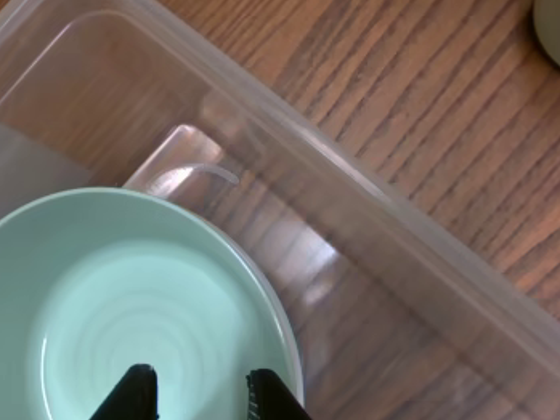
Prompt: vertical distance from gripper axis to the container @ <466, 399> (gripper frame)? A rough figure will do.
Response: down: 7cm

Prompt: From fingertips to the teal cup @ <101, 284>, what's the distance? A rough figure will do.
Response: ~11cm

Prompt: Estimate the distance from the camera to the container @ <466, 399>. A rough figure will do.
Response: ~18cm

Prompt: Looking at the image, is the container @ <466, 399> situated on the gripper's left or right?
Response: right

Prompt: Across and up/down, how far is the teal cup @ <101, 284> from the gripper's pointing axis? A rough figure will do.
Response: left: 4cm; down: 4cm

